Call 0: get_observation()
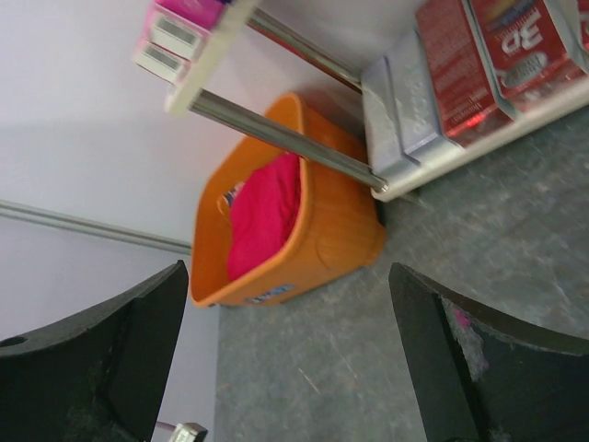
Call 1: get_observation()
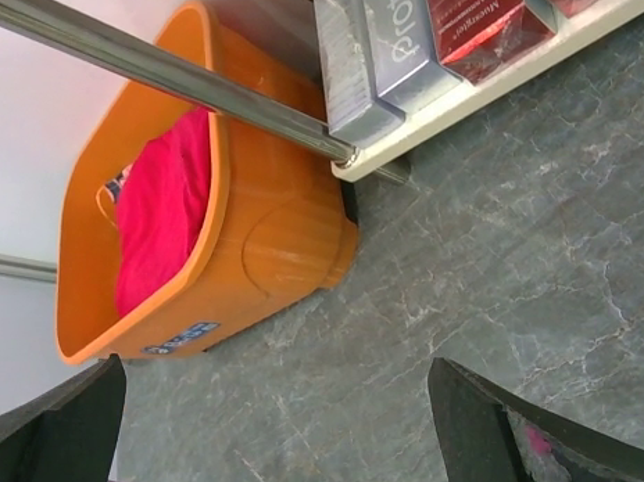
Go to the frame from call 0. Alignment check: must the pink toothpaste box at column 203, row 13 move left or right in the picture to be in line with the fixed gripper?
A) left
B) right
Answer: B)
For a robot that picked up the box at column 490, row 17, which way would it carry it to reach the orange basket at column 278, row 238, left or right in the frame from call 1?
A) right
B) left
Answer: B)
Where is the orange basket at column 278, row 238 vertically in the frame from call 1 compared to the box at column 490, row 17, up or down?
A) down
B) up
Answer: A)
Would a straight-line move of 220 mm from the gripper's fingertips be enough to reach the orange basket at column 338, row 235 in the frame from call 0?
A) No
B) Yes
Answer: A)
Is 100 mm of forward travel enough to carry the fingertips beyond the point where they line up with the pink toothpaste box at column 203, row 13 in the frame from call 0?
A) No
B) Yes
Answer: A)
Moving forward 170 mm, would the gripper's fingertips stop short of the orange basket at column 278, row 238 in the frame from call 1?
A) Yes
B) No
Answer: A)
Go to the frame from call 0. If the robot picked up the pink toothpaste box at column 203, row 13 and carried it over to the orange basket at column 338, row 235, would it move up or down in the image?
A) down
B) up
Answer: A)
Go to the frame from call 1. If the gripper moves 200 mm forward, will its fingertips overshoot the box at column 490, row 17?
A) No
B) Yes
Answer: A)
